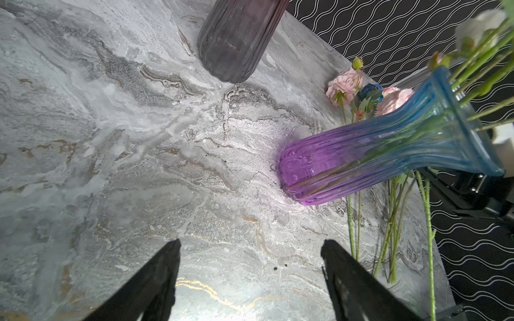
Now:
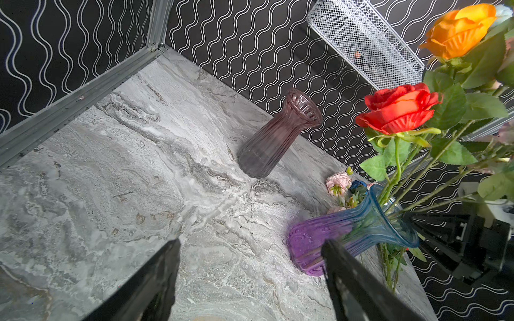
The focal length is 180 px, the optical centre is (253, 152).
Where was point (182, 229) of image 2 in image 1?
[96, 168]
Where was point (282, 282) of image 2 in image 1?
[269, 217]
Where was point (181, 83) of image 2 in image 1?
out of view
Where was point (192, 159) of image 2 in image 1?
[109, 50]
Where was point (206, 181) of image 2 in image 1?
[141, 87]
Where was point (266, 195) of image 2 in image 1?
[248, 107]
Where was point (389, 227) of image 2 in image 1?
[468, 143]
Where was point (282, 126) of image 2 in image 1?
out of view
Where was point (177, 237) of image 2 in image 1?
[86, 182]
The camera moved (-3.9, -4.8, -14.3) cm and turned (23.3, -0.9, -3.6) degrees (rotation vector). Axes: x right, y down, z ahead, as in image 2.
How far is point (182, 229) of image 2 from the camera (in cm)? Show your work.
Same point in image 1: (96, 168)
Lens distortion: small
Without the rotation = (96, 168) rotated by (-23.3, 0.9, 3.6) degrees = (80, 237)
Parallax in x = 80 - 182 = -102 px
Pixels from centre = 80 - 253 = -173 px
Depth = (focal length · move right - pixels from centre · move ahead) / parallax = (180 · (-3.9) - (-173) · (-14.3)) / (-102) = (-702 - 2473.9) / (-102) = -3175.9 / (-102) = 31.1 cm
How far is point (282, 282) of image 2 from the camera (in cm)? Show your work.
Same point in image 1: (269, 217)
Lens distortion: small, but non-square pixels can throw off triangulation
Estimated depth ≈ 35.6 cm
